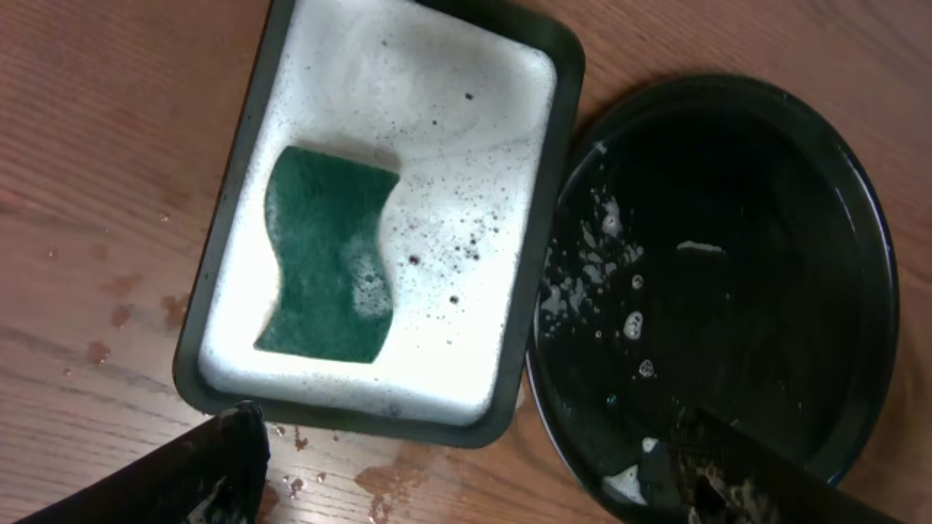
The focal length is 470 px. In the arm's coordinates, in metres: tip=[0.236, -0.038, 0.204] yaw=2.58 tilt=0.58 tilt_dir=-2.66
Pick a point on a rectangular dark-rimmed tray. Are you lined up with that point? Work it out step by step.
Rectangular dark-rimmed tray: pixel (214, 259)
Going straight down, the gripper lands at: (366, 331)
Gap right in the picture: about -0.082 m
Gap up in the picture: about 0.040 m
Picture right, in the arm's axes = (cos(yaw), sin(yaw)) = (cos(2.58), sin(2.58)) = (-0.846, 0.533)
Picture up, in the arm's axes = (-sin(yaw), cos(yaw)) = (-0.533, -0.846)
Move = gap right * picture right + gap up * picture up = -0.082 * (-0.846, 0.533) + 0.040 * (-0.533, -0.846) = (0.048, -0.078) m
Target = tip + move = (0.236, -0.038) + (0.048, -0.078) = (0.284, -0.116) m
Length of the move = sqrt(0.048^2 + (-0.078)^2) = 0.092 m
Lined up (within 0.02 m)? 0.092 >= 0.02, so no
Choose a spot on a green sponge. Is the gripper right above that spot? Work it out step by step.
Green sponge: pixel (328, 252)
Going straight down, the gripper lands at: (366, 331)
Gap right in the picture: about -0.022 m
Gap up in the picture: about 0.044 m
Picture right, in the arm's axes = (cos(yaw), sin(yaw)) = (cos(2.58), sin(2.58)) = (-0.846, 0.533)
Picture up, in the arm's axes = (-sin(yaw), cos(yaw)) = (-0.533, -0.846)
Move = gap right * picture right + gap up * picture up = -0.022 * (-0.846, 0.533) + 0.044 * (-0.533, -0.846) = (-0.005, -0.049) m
Target = tip + move = (0.236, -0.038) + (-0.005, -0.049) = (0.231, -0.087) m
Length of the move = sqrt((-0.005)^2 + (-0.049)^2) = 0.049 m
Lined up (within 0.02 m)? 0.049 >= 0.02, so no
